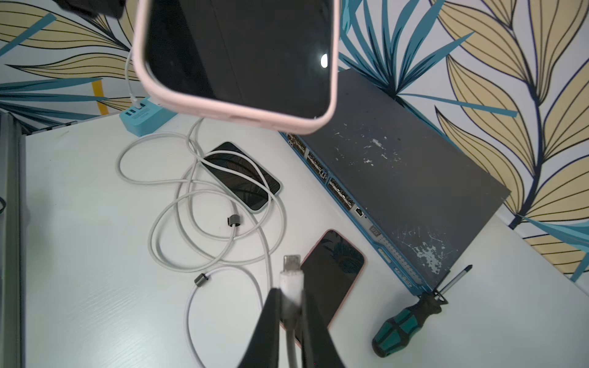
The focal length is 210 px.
Is the gap between the camera and the spot at (148, 337) smaller than 60cm? (yes/no)
yes
In this picture, how far from the camera is the spot at (338, 214) in cm?
37.1cm
Not the pixel distance, the real one: how far is the spot at (148, 337) from the spot at (338, 214) in cm?
30.8cm
What's the z-distance of the spot at (44, 86) from the camera in cm?
39.6cm
How far back from the lens is the spot at (515, 108) in cm?
35.8cm
What's the depth of the spot at (155, 284) in this frame in cm?
27.6cm
How far does the spot at (173, 252) lie from the point of view of this shot in cm?
30.0cm
